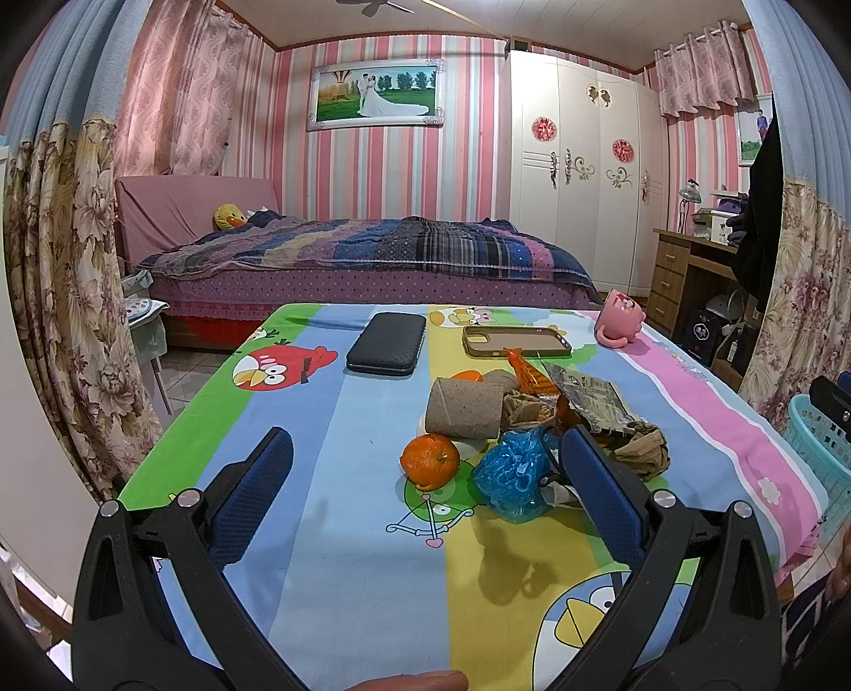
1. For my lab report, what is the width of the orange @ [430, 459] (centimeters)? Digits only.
3.9
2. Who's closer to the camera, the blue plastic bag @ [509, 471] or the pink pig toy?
blue plastic bag
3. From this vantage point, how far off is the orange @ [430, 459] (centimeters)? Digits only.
21.6
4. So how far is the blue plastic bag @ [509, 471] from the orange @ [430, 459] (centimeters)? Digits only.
6.2
